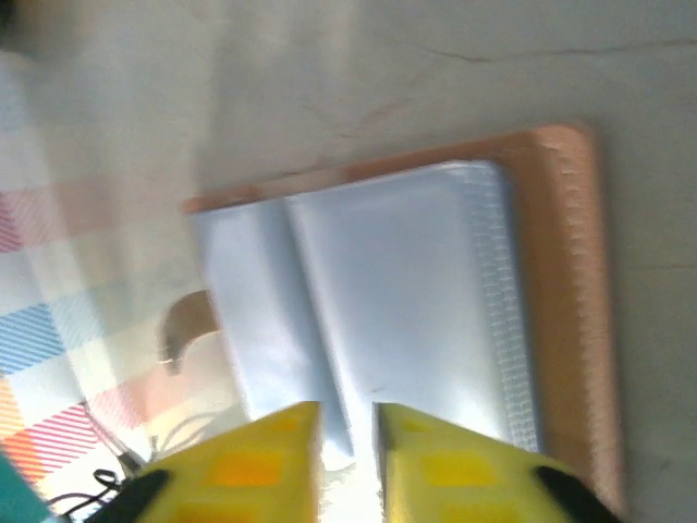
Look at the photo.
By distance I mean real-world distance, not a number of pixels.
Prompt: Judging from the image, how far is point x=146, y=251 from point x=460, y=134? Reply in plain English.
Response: About 21.3cm.

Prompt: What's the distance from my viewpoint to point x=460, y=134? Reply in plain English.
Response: The depth is 9.1cm.

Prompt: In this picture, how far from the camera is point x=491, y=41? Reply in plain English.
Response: That's 8.1cm.

